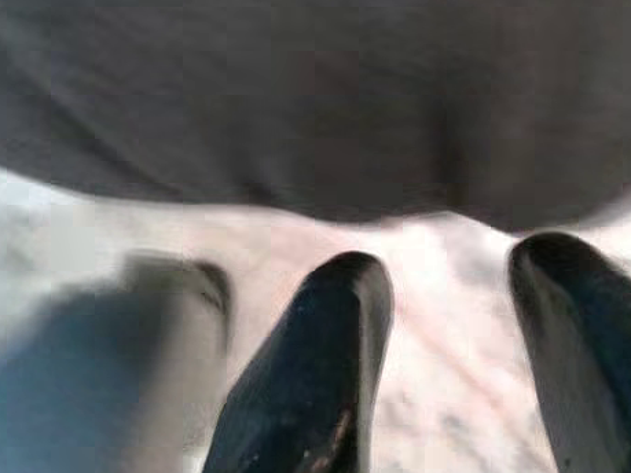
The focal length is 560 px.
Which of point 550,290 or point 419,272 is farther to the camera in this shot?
point 419,272

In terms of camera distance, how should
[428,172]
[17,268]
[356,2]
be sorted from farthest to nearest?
1. [17,268]
2. [428,172]
3. [356,2]

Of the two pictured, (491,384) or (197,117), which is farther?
(491,384)

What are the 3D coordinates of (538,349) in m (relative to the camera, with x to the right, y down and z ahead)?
(0.034, 0.017, 0.082)

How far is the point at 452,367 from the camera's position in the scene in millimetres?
640

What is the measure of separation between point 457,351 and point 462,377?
0.034 metres

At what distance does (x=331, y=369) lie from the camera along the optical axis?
61 millimetres

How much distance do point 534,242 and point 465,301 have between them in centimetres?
57.5

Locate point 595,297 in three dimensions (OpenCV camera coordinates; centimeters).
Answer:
(3.6, 0.8, 6.8)

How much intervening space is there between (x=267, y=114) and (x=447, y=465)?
662 millimetres

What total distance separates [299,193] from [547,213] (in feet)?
0.147

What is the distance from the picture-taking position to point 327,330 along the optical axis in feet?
0.216

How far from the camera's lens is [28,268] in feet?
1.959

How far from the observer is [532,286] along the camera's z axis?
8.0cm

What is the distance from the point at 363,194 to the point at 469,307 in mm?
573

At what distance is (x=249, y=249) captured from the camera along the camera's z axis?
0.599 meters

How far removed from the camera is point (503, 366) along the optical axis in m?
0.648

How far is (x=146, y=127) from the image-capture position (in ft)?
0.287

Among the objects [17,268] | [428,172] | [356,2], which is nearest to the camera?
[356,2]

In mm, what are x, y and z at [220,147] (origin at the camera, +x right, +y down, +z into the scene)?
(-15, -14, 87)

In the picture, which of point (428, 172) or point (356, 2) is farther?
point (428, 172)

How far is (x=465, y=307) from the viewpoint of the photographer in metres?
0.634

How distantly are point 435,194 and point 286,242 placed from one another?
0.504 metres
